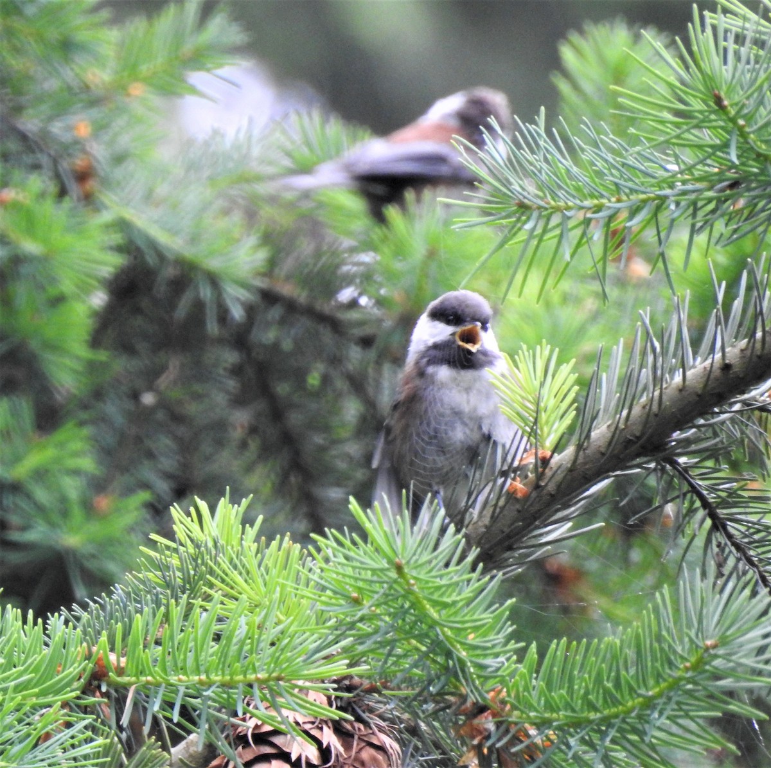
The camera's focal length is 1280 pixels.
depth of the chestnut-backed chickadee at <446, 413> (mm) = 413
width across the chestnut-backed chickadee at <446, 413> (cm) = 4.0
